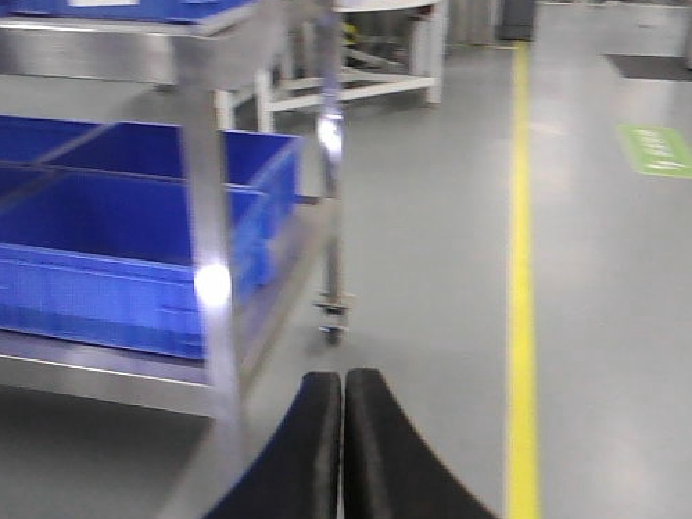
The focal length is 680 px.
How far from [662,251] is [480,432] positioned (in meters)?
1.18

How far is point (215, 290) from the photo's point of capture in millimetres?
933

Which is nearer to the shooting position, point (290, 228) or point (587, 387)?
point (290, 228)

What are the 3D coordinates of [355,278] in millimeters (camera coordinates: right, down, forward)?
(31, 58, 2118)

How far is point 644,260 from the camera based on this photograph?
2263 mm

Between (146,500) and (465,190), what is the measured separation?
6.045ft

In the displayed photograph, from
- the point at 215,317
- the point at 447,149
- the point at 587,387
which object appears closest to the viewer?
the point at 215,317

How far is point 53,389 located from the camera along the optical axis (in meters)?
1.07

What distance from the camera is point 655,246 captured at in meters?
2.36

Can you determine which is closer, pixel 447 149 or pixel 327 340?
pixel 327 340

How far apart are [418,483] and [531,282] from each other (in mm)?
2113

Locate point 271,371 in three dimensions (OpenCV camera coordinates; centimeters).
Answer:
(-18.3, 27.5, 169.2)

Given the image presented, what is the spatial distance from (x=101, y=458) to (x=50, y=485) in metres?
0.11

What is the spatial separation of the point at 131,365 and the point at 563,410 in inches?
39.23

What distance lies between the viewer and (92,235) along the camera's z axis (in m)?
1.39

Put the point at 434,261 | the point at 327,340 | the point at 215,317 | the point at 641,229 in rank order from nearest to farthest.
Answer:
the point at 215,317 < the point at 327,340 < the point at 434,261 < the point at 641,229

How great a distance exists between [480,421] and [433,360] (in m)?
0.24

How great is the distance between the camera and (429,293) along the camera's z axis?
204.8 centimetres

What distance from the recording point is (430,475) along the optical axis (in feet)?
0.28

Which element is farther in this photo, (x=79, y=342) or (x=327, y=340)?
(x=327, y=340)

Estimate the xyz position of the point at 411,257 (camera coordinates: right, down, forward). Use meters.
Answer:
(0.215, -0.007, 2.255)

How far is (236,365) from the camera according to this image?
3.238ft

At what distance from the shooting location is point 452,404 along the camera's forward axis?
1.59 meters
